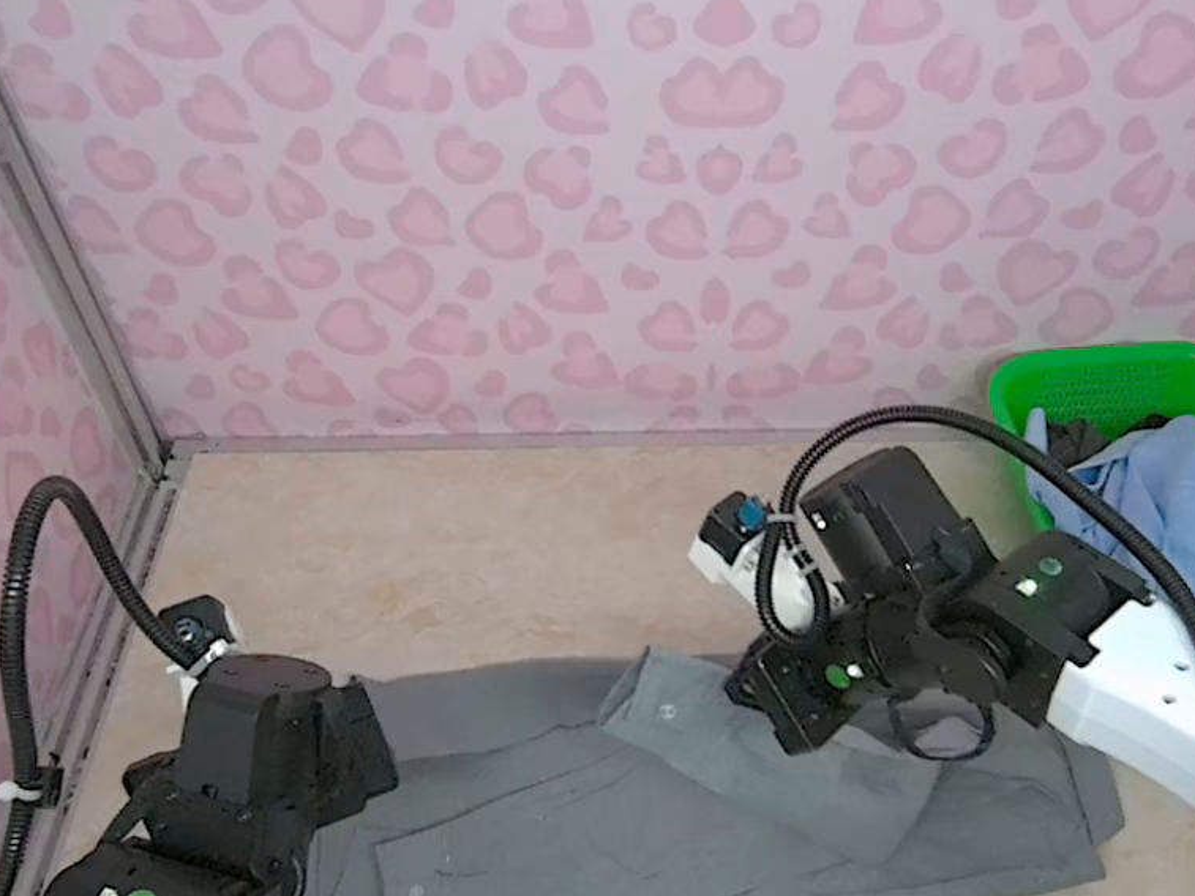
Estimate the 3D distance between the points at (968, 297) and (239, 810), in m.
0.856
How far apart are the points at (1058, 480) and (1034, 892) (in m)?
0.446
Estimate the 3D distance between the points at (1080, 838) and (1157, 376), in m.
0.505
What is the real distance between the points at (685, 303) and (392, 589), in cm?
39.2
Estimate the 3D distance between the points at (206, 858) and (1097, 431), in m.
0.877
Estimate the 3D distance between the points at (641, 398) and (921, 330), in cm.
28.9
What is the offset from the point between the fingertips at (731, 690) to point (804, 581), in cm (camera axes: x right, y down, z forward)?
3.6, -7.5, -9.6
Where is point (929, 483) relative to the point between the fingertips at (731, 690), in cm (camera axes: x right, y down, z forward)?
8.9, -12.8, -17.4
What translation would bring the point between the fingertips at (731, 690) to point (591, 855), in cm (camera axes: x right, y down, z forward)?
-10.1, 15.1, 15.8
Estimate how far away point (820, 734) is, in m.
0.678
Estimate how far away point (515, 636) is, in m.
1.076
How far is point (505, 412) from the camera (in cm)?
123.9
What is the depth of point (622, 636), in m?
1.069
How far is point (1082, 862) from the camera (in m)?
0.908
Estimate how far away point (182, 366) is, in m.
1.188
